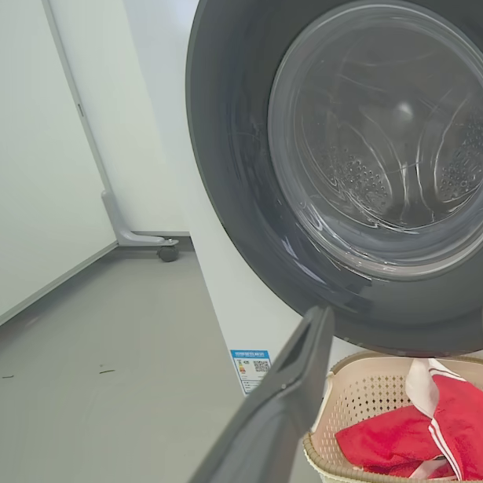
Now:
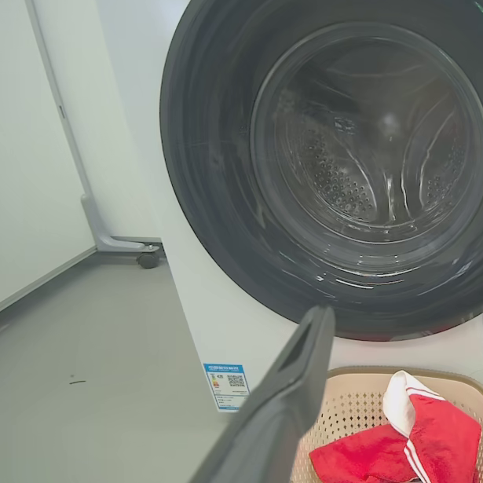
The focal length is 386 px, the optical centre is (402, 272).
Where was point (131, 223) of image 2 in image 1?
[151, 217]
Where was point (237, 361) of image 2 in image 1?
[262, 347]
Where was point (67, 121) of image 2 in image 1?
[85, 119]
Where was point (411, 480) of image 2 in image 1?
[436, 458]
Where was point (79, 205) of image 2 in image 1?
[100, 201]
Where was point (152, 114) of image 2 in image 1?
[177, 107]
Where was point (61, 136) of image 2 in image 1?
[80, 133]
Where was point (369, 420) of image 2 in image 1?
[391, 403]
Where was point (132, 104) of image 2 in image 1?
[157, 98]
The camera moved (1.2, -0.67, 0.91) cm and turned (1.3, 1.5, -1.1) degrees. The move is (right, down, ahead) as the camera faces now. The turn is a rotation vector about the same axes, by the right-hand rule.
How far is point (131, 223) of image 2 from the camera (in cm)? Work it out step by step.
Same point in image 1: (151, 217)
Lens distortion: too large to triangulate
Estimated depth ≈ 101.2 cm
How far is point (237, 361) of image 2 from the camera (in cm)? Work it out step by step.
Same point in image 1: (262, 347)
Lens distortion: small
With the camera's turn undone = (262, 347) rotated by (-1.3, -1.5, 1.1) degrees = (248, 354)
Parallax in x = 248 - 237 = 11 px
Pixels from centre = 248 - 402 = -154 px
Depth = (focal length · move right - pixels from centre · move ahead) / parallax = (386 · 1.2 - (-154) · 0.91) / 11 = (463.2 - (-140.14)) / 11 = 603.34 / 11 = 54.8 cm
